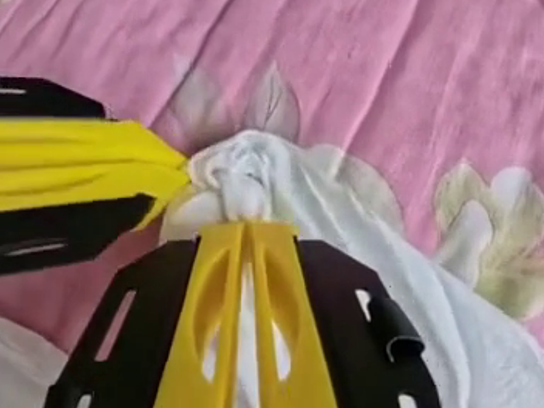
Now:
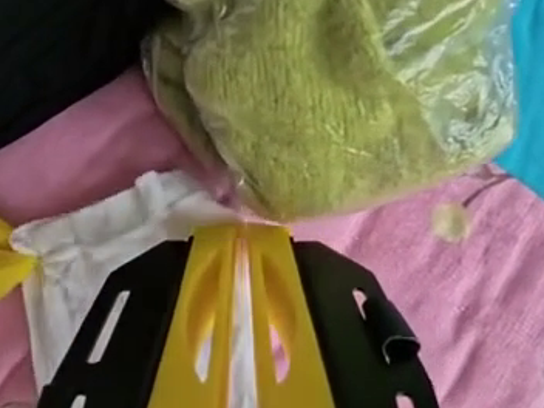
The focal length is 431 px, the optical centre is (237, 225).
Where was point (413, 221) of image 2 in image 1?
out of view
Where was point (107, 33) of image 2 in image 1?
out of view
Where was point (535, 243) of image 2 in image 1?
out of view
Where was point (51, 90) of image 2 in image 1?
out of view
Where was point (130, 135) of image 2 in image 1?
out of view
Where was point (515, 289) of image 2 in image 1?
out of view
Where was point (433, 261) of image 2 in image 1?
out of view
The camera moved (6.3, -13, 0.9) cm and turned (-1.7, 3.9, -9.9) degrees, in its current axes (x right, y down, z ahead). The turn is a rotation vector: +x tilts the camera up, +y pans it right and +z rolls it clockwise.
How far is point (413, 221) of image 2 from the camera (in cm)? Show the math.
Match in image 1: out of view, so can't triangulate
Depth by eye ≈ 17.3 cm
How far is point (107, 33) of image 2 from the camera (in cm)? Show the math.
Match in image 1: out of view, so can't triangulate
Depth by eye ≈ 18.3 cm
